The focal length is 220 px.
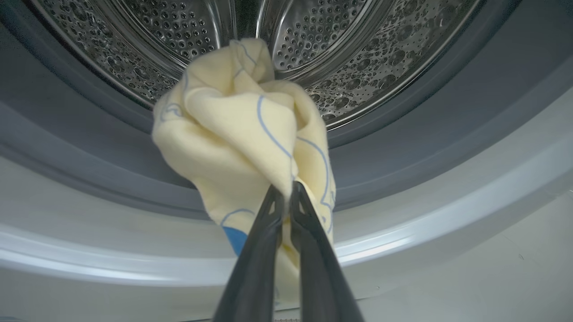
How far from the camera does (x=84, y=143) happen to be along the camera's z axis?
0.356 feet

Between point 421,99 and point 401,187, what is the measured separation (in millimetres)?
71

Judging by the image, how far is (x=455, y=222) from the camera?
191 millimetres

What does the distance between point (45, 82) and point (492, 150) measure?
27.1cm

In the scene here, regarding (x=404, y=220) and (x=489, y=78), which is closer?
(x=489, y=78)

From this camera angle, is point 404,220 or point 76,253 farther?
point 404,220

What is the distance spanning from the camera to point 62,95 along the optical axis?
4.39 inches

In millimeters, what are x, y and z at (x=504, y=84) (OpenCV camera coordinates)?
(129, -43, 123)

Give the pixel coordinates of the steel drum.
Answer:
[357,54]

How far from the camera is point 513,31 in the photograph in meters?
0.118

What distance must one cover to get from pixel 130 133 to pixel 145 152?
0.62 inches

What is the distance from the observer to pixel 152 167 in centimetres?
13.5

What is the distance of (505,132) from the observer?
0.418 ft

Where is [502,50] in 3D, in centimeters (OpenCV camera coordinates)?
(12.9, -6.4, 12.4)

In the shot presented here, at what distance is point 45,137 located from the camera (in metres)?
0.094

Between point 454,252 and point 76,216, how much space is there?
13.49 inches

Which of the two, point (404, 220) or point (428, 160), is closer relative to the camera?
point (428, 160)

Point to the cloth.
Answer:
(237,134)

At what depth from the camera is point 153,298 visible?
0.178 m
